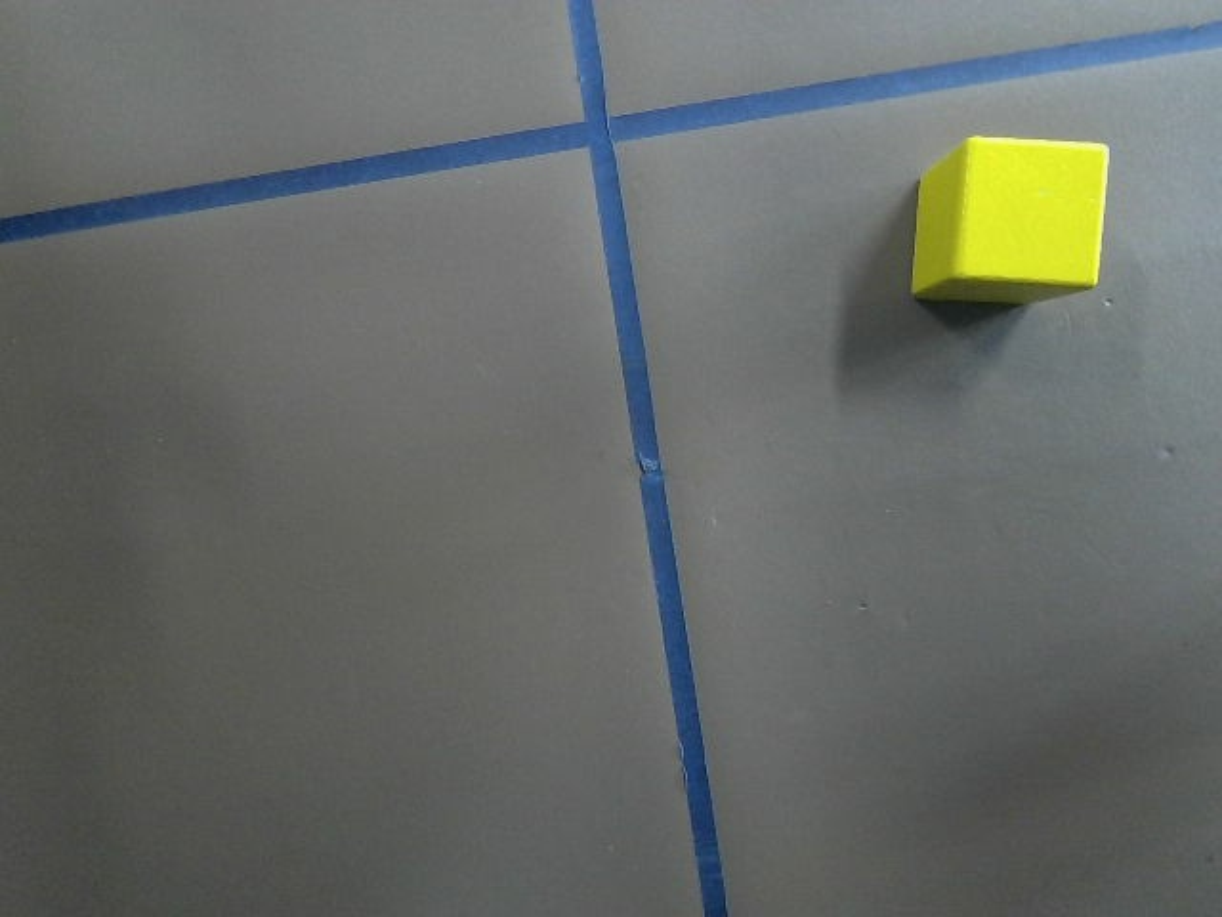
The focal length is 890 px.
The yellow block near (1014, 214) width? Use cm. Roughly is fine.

Roughly 6 cm

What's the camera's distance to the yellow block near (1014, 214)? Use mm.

Roughly 298 mm

